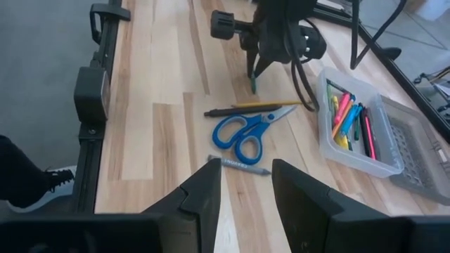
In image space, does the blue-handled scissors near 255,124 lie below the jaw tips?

No.

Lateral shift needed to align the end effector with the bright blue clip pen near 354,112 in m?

0.234 m to the right.

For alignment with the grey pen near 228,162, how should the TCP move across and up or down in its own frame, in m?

0.007 m to the left, 0.091 m down.

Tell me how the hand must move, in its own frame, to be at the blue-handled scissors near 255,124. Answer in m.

0.034 m to the right, 0.060 m down, 0.229 m forward.

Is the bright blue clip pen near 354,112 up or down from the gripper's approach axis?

Down.

